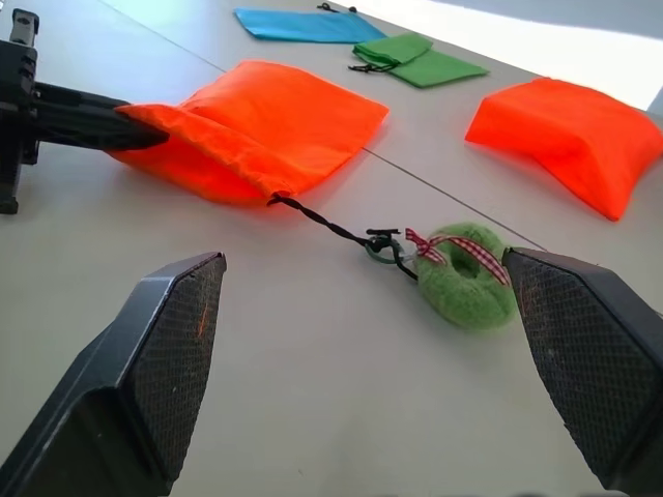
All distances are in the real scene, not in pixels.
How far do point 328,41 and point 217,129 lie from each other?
386 millimetres

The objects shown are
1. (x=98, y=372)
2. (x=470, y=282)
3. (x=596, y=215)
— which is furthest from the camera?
(x=596, y=215)

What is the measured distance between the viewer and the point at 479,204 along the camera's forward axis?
297 millimetres

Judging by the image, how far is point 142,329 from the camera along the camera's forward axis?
63 millimetres

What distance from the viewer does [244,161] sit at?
23.4 cm

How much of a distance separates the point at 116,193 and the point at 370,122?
205mm

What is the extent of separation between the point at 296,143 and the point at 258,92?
0.054m

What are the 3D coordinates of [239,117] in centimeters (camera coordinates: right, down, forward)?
(-6.0, -8.9, 28.0)

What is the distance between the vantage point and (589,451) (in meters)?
0.069

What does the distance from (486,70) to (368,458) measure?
0.531 metres

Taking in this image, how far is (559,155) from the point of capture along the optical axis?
1.047 ft

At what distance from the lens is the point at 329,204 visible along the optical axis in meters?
0.276

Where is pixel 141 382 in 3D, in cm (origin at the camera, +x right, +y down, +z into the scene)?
(-2.7, 2.0, 5.9)

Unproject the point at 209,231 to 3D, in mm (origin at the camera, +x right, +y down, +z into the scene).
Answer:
(-69, -10, 241)

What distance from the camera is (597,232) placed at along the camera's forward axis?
0.286 m

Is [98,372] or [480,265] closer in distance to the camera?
[98,372]

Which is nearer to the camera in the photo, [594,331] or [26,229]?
[594,331]

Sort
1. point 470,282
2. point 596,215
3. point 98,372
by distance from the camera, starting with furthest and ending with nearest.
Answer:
point 596,215
point 470,282
point 98,372

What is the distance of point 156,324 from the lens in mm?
64

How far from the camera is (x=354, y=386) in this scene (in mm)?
176

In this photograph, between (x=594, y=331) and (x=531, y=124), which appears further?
(x=531, y=124)

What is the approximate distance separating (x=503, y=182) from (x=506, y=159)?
1.61 inches

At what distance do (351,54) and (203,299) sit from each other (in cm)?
52.0
